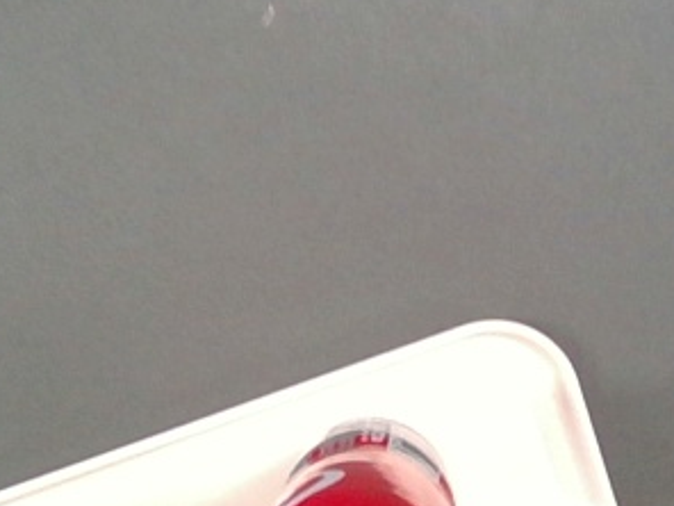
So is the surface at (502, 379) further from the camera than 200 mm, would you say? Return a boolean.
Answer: True
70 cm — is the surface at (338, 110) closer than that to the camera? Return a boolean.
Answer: True
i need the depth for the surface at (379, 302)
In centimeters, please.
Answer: It's 33.9 cm away.
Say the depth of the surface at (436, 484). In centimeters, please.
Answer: 21.6 cm or so.
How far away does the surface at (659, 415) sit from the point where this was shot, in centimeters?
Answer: Looks like 34.5 cm.
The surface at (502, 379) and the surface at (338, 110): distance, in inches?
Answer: Estimated: 4.7 in.
